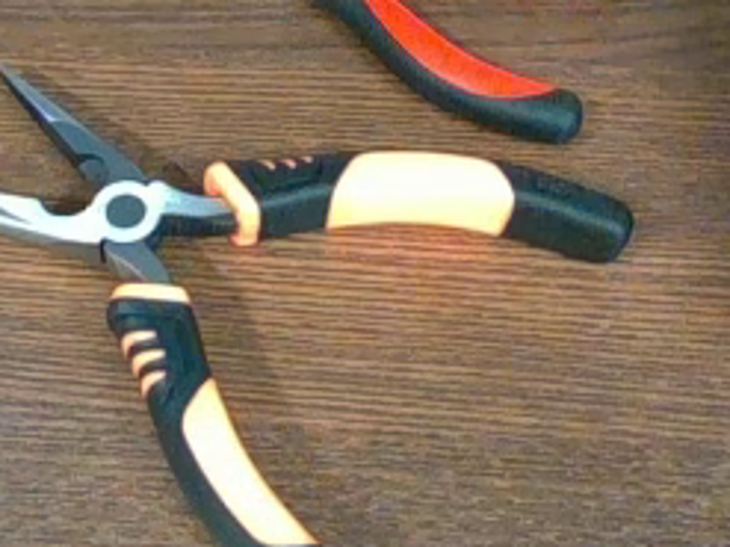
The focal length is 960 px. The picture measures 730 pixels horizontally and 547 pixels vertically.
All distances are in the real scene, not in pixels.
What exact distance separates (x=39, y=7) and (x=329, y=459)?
0.147 metres

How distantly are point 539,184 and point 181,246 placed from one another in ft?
0.260

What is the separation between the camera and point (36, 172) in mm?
225

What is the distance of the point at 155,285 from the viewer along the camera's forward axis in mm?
197

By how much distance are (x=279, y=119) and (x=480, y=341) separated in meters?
0.073

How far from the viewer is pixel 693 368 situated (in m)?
0.223

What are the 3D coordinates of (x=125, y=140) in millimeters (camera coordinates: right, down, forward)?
(-59, -33, 233)

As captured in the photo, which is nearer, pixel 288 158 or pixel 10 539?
pixel 10 539

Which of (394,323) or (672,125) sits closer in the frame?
(394,323)

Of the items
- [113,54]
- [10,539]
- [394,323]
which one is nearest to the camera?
[10,539]

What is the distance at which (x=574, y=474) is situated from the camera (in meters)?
0.207

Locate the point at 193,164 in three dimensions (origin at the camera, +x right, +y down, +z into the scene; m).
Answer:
(-0.042, -0.027, 0.232)

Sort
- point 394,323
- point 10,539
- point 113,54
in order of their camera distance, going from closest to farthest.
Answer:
point 10,539 < point 394,323 < point 113,54

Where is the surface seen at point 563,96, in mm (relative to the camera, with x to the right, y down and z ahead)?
(44, -41, 239)

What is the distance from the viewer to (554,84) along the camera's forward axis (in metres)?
0.257

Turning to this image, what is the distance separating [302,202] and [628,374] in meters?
0.077

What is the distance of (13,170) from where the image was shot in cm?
22.5

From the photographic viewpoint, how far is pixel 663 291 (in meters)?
0.231

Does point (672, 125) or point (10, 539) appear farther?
point (672, 125)

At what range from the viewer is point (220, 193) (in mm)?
211

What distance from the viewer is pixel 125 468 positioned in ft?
0.633

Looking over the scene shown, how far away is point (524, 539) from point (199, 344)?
2.90 inches

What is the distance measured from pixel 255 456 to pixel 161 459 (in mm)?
20
